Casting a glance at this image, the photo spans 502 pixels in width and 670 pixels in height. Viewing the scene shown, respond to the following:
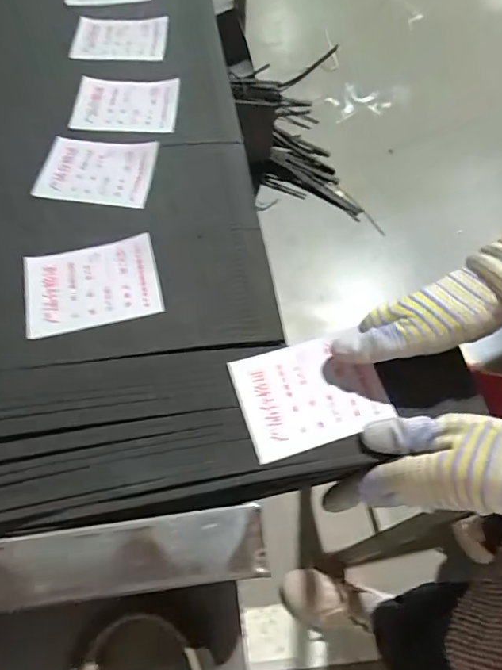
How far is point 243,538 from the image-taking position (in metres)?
0.279

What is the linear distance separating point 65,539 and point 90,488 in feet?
0.119

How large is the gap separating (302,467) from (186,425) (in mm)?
85

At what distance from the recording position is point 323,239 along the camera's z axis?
1618 millimetres

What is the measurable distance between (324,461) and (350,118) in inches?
75.15

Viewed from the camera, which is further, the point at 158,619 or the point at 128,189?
the point at 128,189

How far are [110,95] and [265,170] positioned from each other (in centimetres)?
128.6

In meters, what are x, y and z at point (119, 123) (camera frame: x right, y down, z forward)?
(-0.137, -0.221, 0.469)

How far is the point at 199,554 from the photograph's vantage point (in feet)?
0.903

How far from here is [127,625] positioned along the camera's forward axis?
1.013 ft

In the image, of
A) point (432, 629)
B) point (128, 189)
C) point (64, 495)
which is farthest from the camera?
point (432, 629)

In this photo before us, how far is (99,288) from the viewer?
37.8 centimetres

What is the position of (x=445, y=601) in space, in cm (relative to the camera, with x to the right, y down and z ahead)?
(34.7, 47.6, 86.4)

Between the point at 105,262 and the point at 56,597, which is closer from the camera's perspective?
the point at 56,597

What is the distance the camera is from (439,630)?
0.817 meters

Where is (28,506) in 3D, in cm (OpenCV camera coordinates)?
(-14.3, 11.0, 30.1)

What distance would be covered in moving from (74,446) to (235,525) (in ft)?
0.409

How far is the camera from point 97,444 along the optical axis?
1.057ft

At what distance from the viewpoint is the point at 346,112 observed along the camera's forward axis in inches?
75.68

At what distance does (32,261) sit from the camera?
1.258 ft

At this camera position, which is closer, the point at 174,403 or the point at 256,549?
the point at 256,549

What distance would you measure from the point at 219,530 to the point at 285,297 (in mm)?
1250

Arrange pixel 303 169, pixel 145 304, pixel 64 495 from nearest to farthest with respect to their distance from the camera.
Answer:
1. pixel 64 495
2. pixel 145 304
3. pixel 303 169
